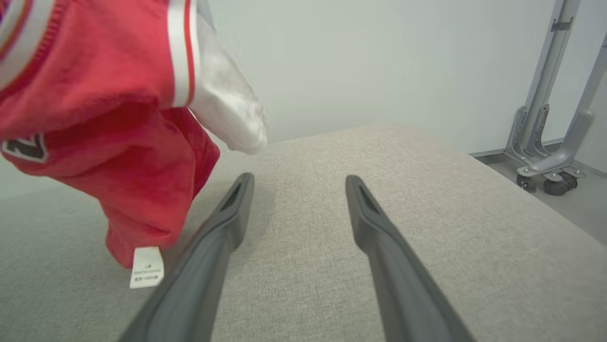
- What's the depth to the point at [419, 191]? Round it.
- 11 inches.
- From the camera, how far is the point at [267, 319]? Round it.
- 7 inches.
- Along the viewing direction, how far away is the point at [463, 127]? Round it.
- 31 inches.
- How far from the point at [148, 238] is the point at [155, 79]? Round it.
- 5 inches.
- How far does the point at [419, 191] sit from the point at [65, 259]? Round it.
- 17 inches.
